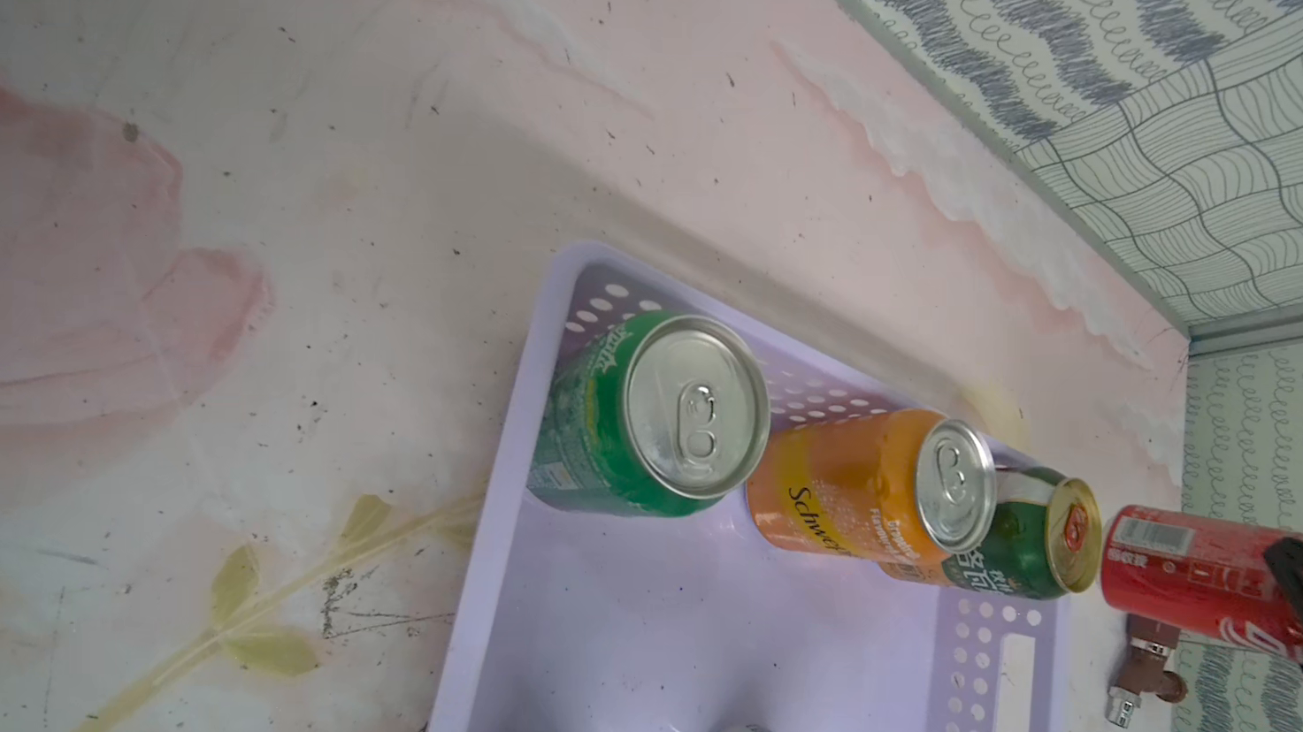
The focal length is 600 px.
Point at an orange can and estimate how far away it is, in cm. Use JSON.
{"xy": [876, 488], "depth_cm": 25.1}
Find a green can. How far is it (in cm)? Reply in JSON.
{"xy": [652, 437], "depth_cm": 18.1}
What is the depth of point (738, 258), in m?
0.347
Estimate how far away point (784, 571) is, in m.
0.346
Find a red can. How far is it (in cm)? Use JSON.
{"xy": [1189, 573], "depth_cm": 34.6}
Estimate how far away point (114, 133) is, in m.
0.206
